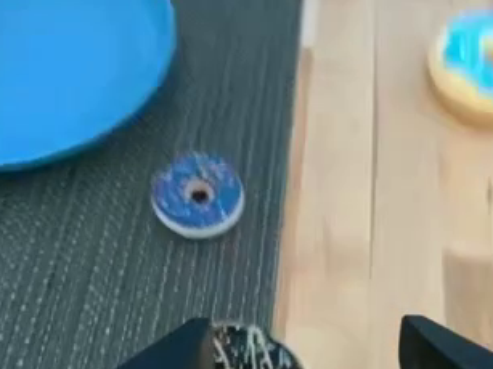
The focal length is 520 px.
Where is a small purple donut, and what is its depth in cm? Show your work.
Pixel: (198, 190)
Endpoints: (162, 221), (235, 173)
Size in pixels = sqrt((235 - 162)^2 + (221 - 173)^2) = 87 px
Real size: about 4.9 cm
Depth = focal length * real size / size in pixels = 520 * 4.9 / 87 = 29.3 cm
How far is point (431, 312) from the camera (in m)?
0.289
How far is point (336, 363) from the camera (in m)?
0.268
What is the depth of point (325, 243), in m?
0.298
